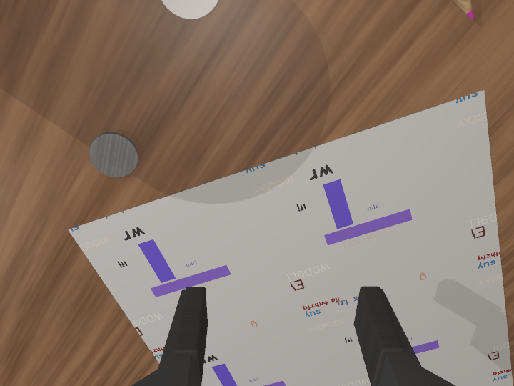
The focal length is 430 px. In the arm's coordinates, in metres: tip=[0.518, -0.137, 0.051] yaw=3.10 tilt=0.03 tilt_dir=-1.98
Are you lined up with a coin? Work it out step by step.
Coin: pixel (113, 154)
Going straight down, the gripper lands at: (265, 164)
Error right in the picture ~ -0.070 m
Error up in the picture ~ 0.006 m
Picture right, in the arm's axes = (cos(yaw), sin(yaw)) = (cos(3.10), sin(3.10)) = (-0.999, 0.042)
Picture up, in the arm's axes = (-sin(yaw), cos(yaw)) = (-0.042, -0.999)
Move = error right * picture right + error up * picture up = -0.070 * (-0.999, 0.042) + 0.006 * (-0.042, -0.999) = (0.070, -0.009) m
Goal = tip + move = (0.518, -0.137) + (0.070, -0.009) = (0.588, -0.146) m
Distance to move = sqrt(0.070**2 + (-0.009)**2) = 0.071 m
Lined up (within 0.02 m)? 0.071 >= 0.02, so no
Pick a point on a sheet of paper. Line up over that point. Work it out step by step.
Sheet of paper: pixel (318, 252)
Going straight down, the gripper lands at: (265, 164)
Error right in the picture ~ 0.029 m
Error up in the picture ~ -0.052 m
Picture right, in the arm's axes = (cos(yaw), sin(yaw)) = (cos(3.10), sin(3.10)) = (-0.999, 0.042)
Picture up, in the arm's axes = (-sin(yaw), cos(yaw)) = (-0.042, -0.999)
Move = error right * picture right + error up * picture up = 0.029 * (-0.999, 0.042) + (-0.052) * (-0.042, -0.999) = (-0.027, 0.053) m
Goal = tip + move = (0.518, -0.137) + (-0.027, 0.053) = (0.491, -0.084) m
Distance to move = sqrt((-0.027)**2 + 0.053**2) = 0.059 m
Lined up before the move (within 0.02 m)? 0.059 >= 0.02, so no
